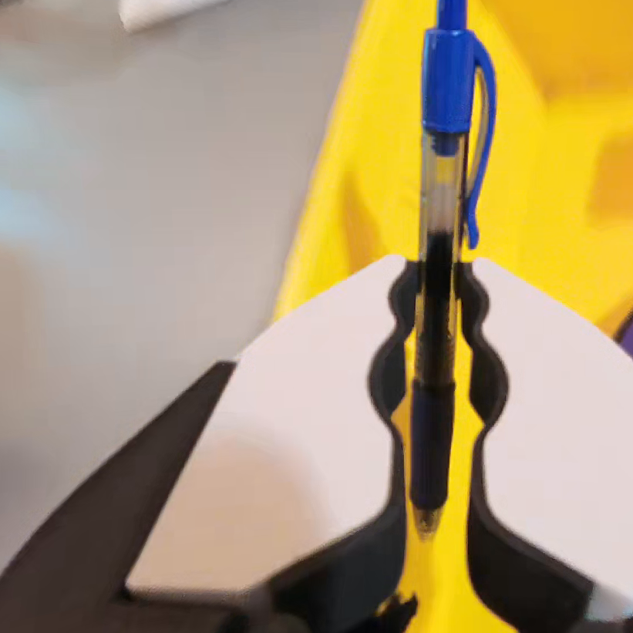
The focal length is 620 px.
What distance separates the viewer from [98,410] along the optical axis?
0.40 m

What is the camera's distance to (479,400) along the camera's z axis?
10.3 cm

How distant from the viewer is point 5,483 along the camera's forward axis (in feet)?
1.45

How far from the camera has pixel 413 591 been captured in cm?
20.1

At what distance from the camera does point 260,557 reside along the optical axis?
71 millimetres
